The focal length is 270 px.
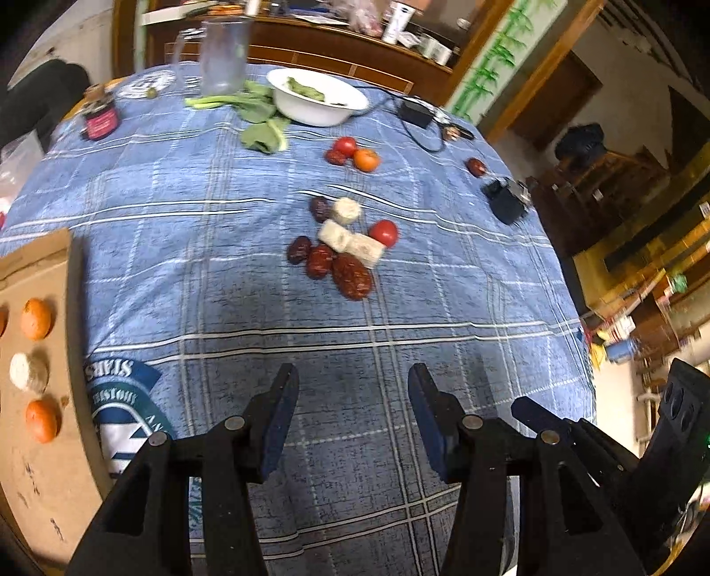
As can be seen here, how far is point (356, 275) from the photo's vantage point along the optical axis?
225 mm

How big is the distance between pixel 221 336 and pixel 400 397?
150 millimetres

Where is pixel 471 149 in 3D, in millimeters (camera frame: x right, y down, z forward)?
(249, -319, 480)

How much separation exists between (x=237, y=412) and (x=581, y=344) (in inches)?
18.21

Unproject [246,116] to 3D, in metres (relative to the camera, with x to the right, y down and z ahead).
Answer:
(-0.152, -0.259, 0.302)

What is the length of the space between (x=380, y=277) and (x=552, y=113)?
4735mm

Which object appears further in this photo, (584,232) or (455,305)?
(584,232)

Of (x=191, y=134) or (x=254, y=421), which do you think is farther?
(x=191, y=134)

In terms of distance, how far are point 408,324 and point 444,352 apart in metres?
0.045

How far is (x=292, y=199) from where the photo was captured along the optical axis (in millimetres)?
244

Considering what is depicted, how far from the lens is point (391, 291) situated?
0.842 feet

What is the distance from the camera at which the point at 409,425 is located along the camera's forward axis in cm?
20.5

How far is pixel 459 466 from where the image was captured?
2.38 inches

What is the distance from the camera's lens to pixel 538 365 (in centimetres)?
28.3

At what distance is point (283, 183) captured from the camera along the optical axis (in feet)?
0.888

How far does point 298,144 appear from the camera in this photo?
1.013 feet

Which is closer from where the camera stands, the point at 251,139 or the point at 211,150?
the point at 211,150

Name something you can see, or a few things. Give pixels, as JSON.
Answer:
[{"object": "cardboard tray", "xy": [40, 443]}]
